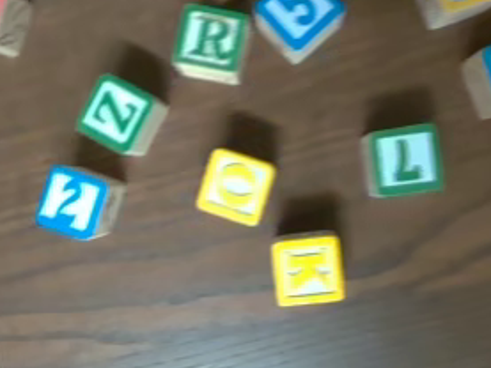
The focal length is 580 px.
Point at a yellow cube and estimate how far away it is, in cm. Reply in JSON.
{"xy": [307, 253], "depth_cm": 26.7}
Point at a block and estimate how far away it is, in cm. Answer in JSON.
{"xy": [300, 11], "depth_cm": 26.3}
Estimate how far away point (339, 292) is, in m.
0.266
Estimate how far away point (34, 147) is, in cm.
31.1
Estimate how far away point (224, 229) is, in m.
0.301
